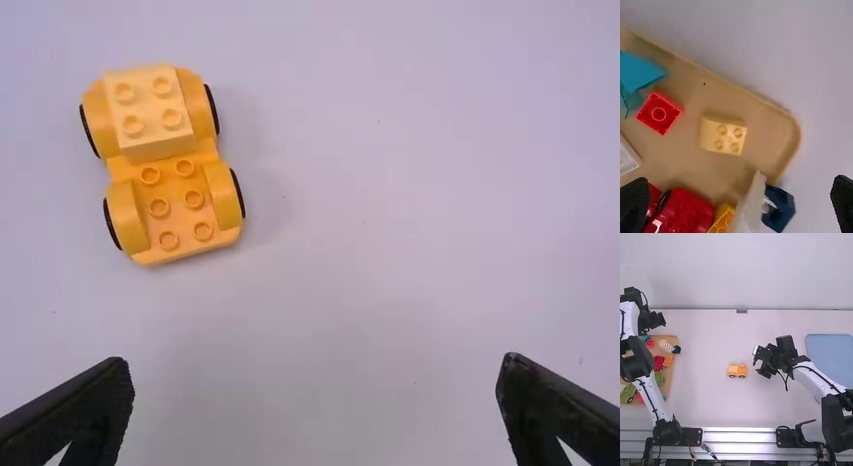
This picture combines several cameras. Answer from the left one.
The estimated length of the car near (175, 208) is 8.7 cm.
The distance from the camera to the car near (175, 208) is 17.7 cm.
The car near (175, 208) is approximately 5.1 cm in width.
